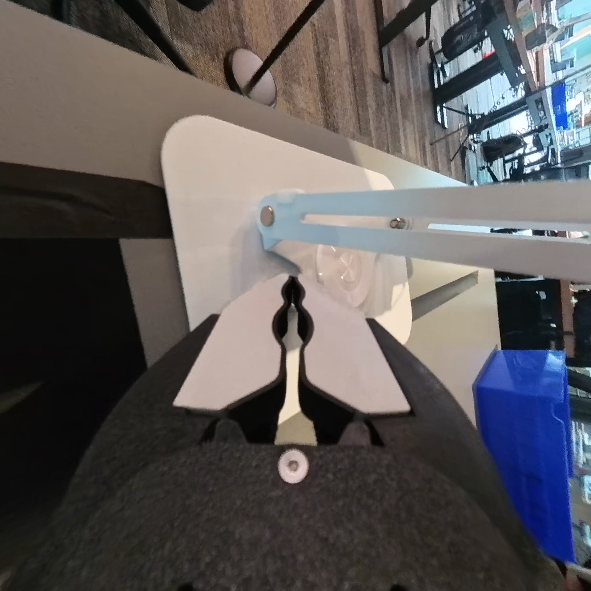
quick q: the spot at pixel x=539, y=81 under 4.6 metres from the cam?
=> yes
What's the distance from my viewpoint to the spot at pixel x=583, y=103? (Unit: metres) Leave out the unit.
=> 3.638
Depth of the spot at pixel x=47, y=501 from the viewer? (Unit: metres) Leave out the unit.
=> 0.083
